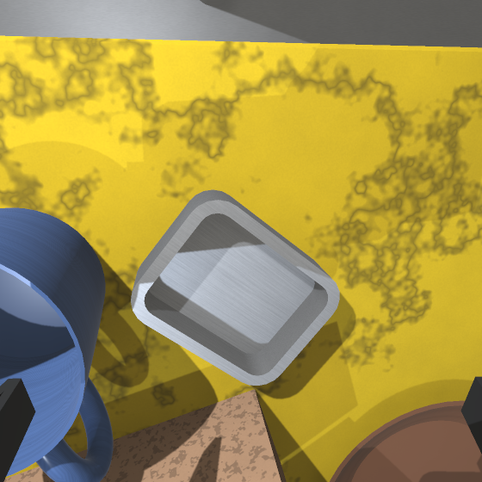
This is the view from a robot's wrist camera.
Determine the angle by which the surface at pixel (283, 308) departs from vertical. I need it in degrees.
90
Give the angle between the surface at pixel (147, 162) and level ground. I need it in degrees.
0
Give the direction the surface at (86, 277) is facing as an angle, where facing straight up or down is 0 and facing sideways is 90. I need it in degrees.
86
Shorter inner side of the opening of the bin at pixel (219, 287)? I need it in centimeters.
5
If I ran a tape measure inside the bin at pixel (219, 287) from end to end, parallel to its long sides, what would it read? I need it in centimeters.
6
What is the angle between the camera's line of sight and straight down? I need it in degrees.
19
